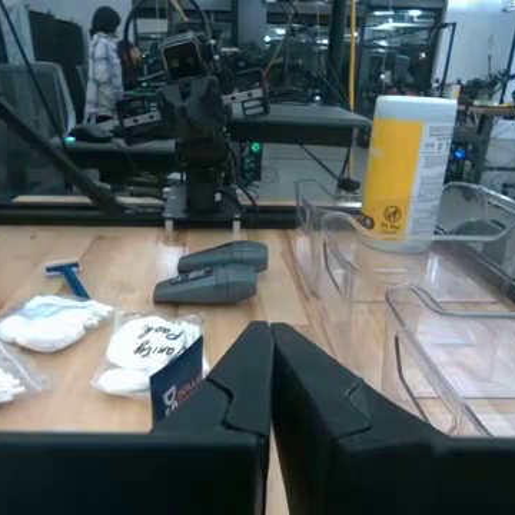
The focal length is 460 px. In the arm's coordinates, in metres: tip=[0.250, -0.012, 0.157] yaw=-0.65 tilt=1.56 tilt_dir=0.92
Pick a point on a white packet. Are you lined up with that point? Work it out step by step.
White packet: at (152, 336)
Where the gripper would land, going straight down: below the picture
Error right in the picture ≈ -0.073 m
Error up in the picture ≈ 0.245 m
Picture right, in the arm's axes = (cos(yaw), sin(yaw)) = (cos(-0.65), sin(-0.65)) = (0.796, -0.605)
Picture up, in the arm's axes = (-sin(yaw), cos(yaw)) = (0.605, 0.796)
Move = error right * picture right + error up * picture up = -0.073 * (0.796, -0.605) + 0.245 * (0.605, 0.796) = (0.090, 0.239) m
New position = tip + move = (0.250, -0.012) + (0.090, 0.239) = (0.340, 0.227) m
Distance to move = sqrt(0.090^2 + 0.239^2) = 0.255 m
Lined up (within 0.02 m)? 0.255 >= 0.02, so no
